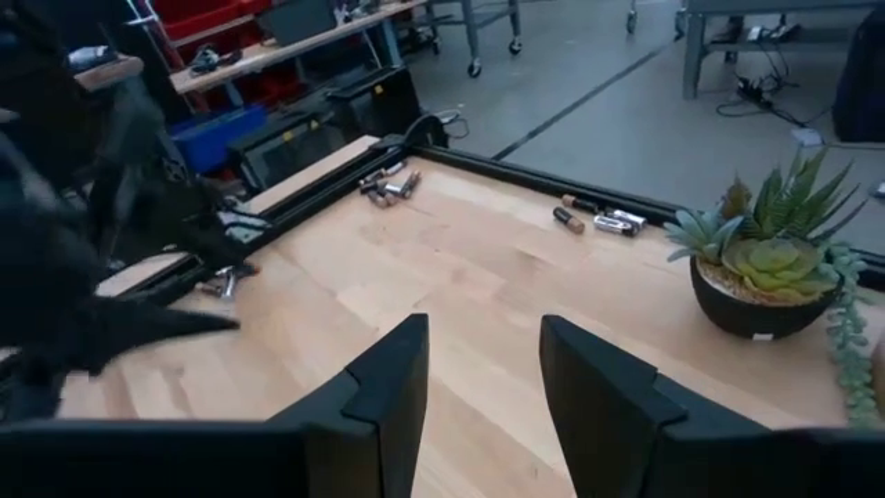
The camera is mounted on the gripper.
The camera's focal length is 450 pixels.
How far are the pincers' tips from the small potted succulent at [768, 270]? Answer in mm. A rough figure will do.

315 mm

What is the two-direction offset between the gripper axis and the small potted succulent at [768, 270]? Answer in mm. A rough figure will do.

right by 227 mm and down by 73 mm

